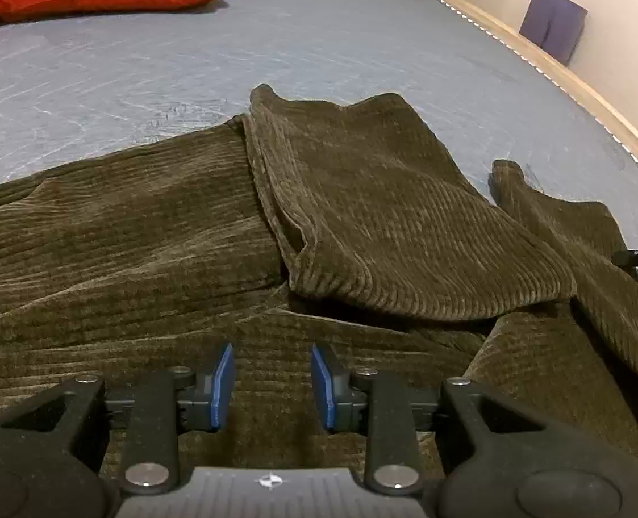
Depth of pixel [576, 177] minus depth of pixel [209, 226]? ~0.268 meters
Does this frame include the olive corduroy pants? Yes
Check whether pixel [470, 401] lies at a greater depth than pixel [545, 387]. No
